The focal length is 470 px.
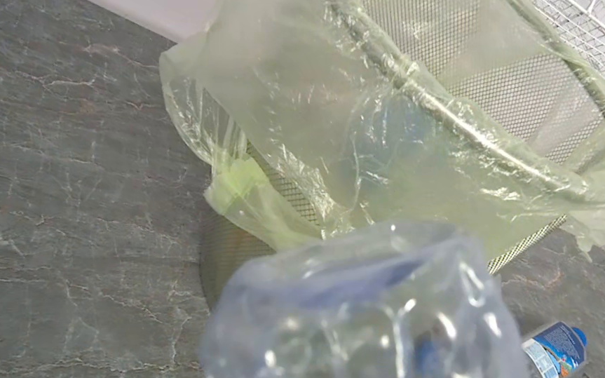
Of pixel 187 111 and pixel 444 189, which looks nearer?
pixel 444 189

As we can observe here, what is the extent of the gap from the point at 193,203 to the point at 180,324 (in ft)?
0.401

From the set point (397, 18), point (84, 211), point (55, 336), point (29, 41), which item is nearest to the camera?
point (55, 336)

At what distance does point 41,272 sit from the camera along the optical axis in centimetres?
39.4

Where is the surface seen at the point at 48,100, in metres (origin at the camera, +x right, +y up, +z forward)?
(-0.226, 0.074, 0.500)

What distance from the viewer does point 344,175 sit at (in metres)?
0.230

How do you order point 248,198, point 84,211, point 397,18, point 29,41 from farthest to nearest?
point 29,41 > point 84,211 > point 397,18 > point 248,198

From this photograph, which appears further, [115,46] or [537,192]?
[115,46]

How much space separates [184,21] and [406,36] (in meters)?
0.334

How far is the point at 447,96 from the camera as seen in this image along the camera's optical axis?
0.203 metres

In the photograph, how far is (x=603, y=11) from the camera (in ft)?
1.767

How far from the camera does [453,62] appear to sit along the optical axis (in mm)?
421

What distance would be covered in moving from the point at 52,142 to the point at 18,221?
0.084 metres

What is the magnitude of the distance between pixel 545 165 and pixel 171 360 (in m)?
0.307

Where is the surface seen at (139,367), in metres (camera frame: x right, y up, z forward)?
(-0.116, -0.125, 0.374)

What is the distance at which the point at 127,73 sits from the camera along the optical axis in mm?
566

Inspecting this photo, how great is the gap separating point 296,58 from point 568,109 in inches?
9.95

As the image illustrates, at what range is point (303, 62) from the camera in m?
0.222

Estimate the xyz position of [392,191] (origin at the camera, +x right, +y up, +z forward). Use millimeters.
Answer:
(45, -1, 226)

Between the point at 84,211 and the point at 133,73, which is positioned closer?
the point at 84,211

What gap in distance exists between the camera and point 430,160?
0.687 feet

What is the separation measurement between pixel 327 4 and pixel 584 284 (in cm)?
69.4

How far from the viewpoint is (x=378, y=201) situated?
23.2 centimetres
